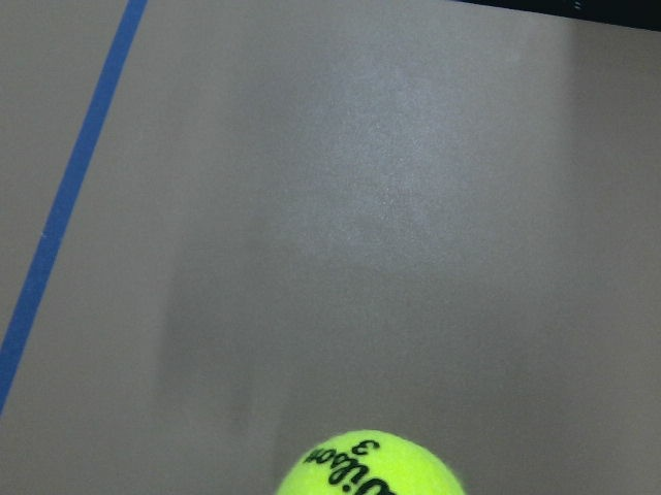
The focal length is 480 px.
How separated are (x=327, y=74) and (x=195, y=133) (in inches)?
2.92

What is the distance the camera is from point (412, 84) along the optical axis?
0.248 m

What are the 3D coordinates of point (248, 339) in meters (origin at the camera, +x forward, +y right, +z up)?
(0.207, -0.035, -0.040)

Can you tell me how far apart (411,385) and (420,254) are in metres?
0.059

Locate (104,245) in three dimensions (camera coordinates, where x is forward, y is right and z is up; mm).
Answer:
(217, -102, 1)

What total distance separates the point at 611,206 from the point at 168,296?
21.3cm

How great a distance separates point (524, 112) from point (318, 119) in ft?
0.347

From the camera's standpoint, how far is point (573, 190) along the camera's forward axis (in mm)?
234

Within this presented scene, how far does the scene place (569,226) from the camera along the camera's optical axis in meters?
0.228

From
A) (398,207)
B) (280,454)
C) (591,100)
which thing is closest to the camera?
(280,454)

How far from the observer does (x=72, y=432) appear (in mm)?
194

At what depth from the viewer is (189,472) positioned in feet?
0.630

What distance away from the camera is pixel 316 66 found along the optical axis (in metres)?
0.249

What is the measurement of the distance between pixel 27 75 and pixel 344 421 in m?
0.229

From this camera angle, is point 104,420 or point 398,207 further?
point 398,207

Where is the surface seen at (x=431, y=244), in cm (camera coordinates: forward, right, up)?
(22.3, 4.8, 0.1)

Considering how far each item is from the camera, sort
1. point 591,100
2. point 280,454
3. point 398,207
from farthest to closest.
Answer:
1. point 591,100
2. point 398,207
3. point 280,454

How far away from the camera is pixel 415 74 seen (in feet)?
0.819

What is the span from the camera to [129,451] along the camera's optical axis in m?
0.193

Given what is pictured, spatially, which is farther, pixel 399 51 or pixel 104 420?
pixel 399 51

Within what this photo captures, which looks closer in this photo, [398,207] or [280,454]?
[280,454]

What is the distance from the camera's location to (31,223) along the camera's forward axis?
218 millimetres

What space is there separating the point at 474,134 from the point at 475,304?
87mm
